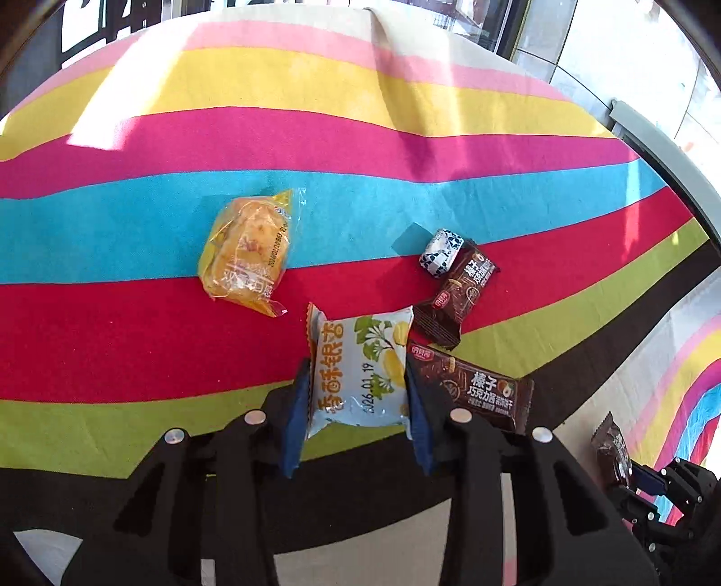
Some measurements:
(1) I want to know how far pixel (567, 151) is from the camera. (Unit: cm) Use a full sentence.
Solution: Relative to the camera, pixel (567, 151) sits at a depth of 22.3 cm.
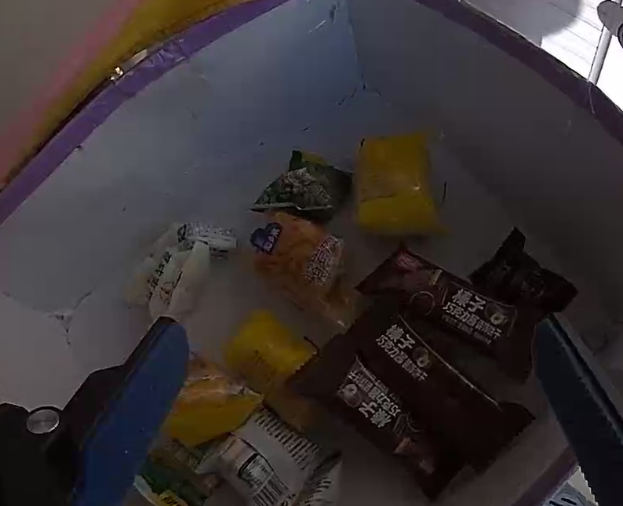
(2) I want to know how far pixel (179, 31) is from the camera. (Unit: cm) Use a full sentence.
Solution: Relative to the camera, pixel (179, 31) sits at a depth of 23.5 cm.
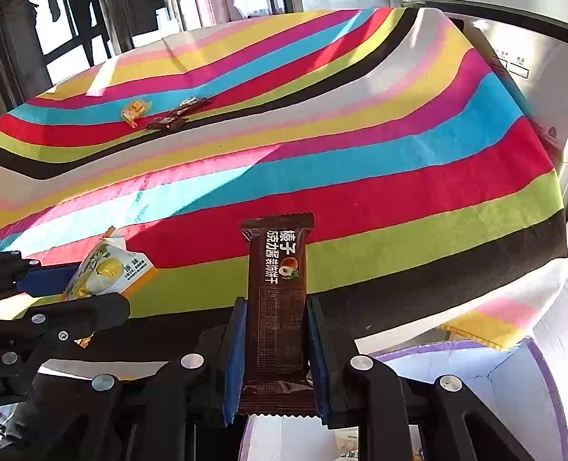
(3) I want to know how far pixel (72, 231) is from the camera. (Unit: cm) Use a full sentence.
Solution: Relative to the camera, pixel (72, 231) sits at a depth of 27.6 cm.
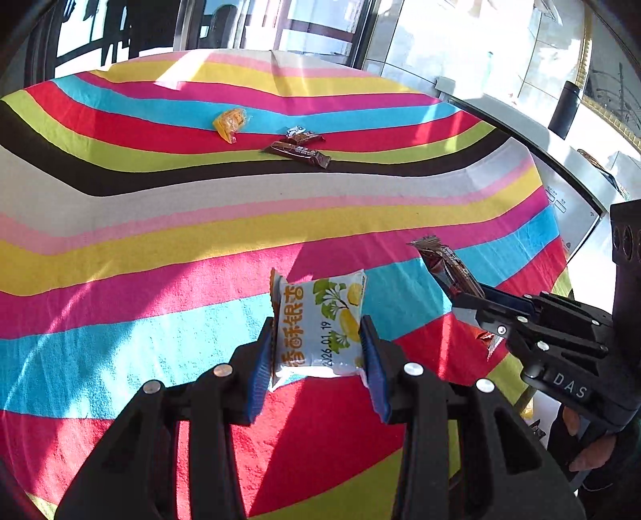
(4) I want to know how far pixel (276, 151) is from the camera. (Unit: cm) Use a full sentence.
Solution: Relative to the camera, pixel (276, 151) sits at a depth of 33.3 cm.
